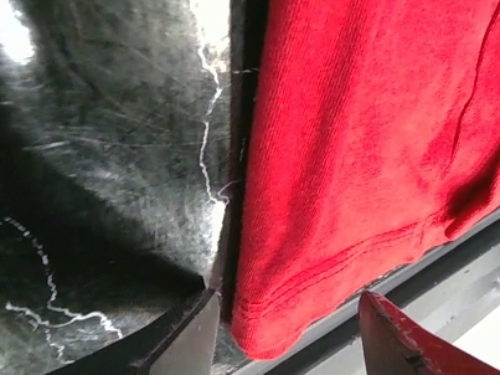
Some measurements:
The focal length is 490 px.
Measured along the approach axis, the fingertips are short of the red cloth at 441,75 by 5.1 cm.
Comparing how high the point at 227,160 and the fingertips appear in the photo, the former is higher.
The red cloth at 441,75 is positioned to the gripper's right.
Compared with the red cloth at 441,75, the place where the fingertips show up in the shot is lower.
